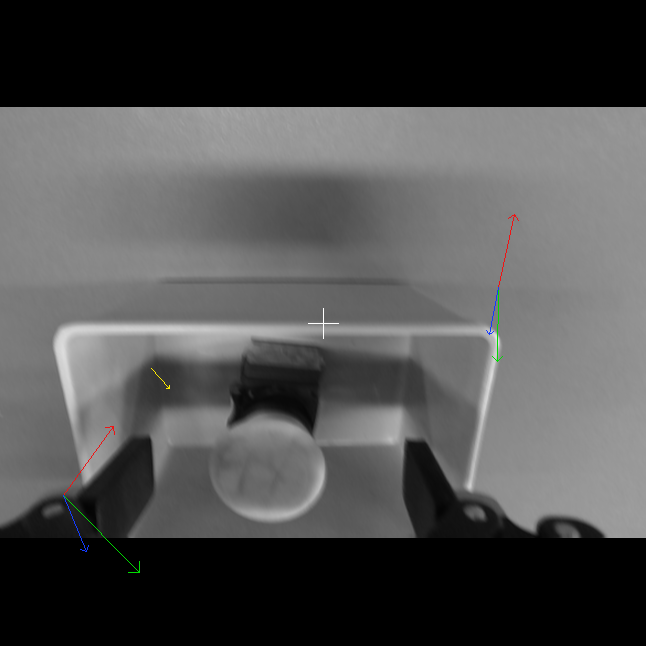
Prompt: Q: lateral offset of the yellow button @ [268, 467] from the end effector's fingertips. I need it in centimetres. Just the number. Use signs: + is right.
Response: -0.3

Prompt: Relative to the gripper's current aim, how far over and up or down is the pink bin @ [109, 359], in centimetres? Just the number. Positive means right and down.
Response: -6.6, -3.5

